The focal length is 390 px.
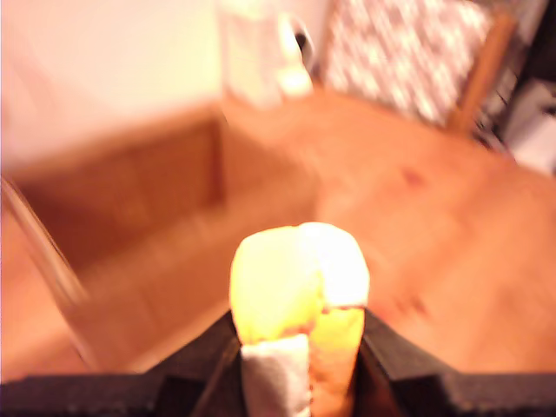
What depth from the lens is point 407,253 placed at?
0.519m

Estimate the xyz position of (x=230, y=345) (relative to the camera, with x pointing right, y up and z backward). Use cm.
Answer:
(-1.1, -3.0, -8.9)

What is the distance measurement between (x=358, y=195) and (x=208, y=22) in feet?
1.173

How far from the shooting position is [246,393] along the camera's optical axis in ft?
0.316

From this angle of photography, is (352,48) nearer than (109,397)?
No

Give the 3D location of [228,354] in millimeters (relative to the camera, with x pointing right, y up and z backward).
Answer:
(-11, -31, -86)

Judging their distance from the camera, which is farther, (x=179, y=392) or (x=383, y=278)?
(x=383, y=278)

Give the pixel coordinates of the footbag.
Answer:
[299,287]

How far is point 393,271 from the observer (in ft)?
1.610

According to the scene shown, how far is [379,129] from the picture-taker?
846 millimetres

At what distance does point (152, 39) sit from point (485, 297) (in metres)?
0.552

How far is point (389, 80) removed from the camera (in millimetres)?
763

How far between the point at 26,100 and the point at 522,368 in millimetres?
632

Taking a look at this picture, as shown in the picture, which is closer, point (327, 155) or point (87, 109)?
point (87, 109)

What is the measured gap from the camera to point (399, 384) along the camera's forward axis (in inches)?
2.73

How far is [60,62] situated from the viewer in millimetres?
502

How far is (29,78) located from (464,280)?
587mm

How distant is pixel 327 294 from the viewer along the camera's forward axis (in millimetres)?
84
